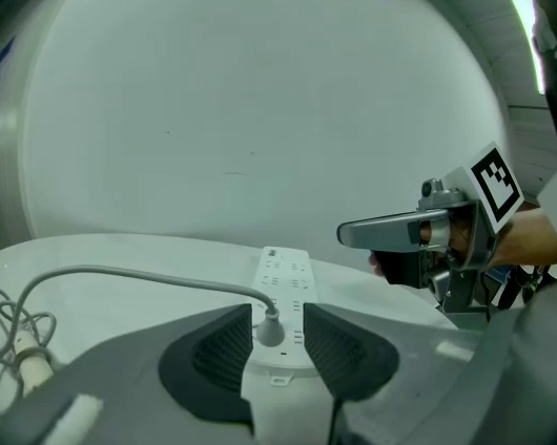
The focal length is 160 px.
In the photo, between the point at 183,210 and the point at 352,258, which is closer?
the point at 183,210

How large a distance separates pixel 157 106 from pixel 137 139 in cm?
8.6

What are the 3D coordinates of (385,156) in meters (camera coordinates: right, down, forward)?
(0.314, -0.194, 0.400)

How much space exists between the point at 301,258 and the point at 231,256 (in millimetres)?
139

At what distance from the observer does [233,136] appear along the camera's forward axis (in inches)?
12.45

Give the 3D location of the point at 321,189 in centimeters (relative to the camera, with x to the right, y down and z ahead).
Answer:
(10.9, -8.5, 39.4)

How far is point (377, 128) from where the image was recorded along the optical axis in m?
0.370

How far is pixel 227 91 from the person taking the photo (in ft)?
0.915

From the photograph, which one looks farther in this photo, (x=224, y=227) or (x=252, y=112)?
(x=224, y=227)

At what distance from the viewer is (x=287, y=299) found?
0.617 ft

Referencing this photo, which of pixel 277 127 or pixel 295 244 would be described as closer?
pixel 277 127

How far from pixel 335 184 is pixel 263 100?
0.269 metres

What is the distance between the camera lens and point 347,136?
0.364 metres

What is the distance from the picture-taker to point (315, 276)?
0.276 m

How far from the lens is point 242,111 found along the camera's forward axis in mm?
302

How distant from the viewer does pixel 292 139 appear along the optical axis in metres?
0.343

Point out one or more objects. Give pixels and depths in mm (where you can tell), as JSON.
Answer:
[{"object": "plug", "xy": [270, 332]}, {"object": "strip", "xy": [284, 275], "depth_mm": 233}]

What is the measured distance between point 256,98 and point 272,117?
5.6cm
